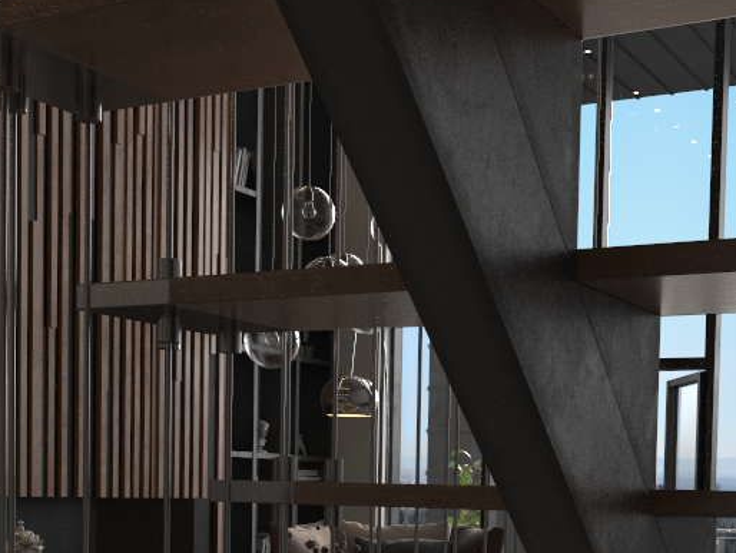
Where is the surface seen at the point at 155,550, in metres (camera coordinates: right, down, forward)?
(-1.39, 1.77, 8.15)

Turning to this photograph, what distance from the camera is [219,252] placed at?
8679mm

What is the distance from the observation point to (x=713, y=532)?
1536 millimetres

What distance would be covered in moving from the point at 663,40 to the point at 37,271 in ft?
15.2

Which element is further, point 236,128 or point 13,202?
point 236,128

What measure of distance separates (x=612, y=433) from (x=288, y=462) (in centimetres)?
57

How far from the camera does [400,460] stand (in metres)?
9.83

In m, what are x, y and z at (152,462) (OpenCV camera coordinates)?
(-1.35, 1.15, 7.92)

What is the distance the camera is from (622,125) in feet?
30.4

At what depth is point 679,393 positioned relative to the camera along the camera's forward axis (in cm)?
923

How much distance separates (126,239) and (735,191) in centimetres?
406

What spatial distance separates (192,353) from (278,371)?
54.6 inches

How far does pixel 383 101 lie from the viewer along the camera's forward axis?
96 centimetres

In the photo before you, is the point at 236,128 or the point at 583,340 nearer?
the point at 583,340

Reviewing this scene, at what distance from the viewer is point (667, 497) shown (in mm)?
1345

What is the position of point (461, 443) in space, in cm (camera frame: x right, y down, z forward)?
(71, 125, 956)

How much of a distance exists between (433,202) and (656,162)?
8.36 meters

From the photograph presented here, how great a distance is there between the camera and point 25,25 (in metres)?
1.27

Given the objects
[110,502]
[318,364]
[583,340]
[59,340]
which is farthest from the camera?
[318,364]

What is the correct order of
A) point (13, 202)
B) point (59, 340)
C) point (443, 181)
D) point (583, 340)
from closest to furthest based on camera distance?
point (443, 181), point (583, 340), point (13, 202), point (59, 340)

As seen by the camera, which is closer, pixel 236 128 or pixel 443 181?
pixel 443 181

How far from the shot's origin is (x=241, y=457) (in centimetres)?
903

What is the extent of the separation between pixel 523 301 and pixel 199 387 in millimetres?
7416
